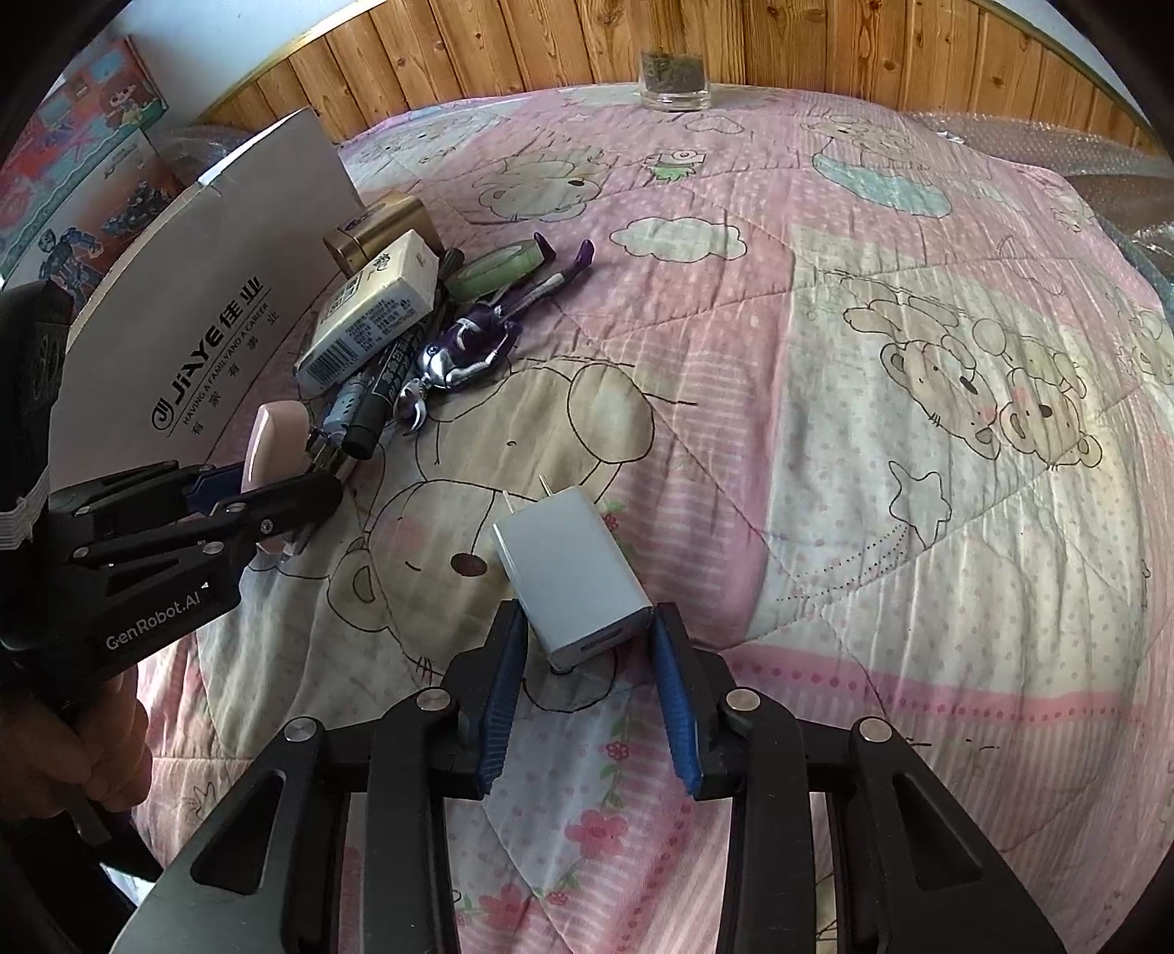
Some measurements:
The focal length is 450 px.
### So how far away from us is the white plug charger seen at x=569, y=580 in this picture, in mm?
It's 117 millimetres away.

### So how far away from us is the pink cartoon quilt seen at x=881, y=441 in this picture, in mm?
It's 135 millimetres away.

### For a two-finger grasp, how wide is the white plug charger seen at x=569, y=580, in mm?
About 30 millimetres.

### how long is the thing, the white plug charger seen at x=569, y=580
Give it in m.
I make the white plug charger seen at x=569, y=580 about 0.05 metres.

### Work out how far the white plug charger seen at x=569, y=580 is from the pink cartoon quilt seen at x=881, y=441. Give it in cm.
roughly 12 centimetres

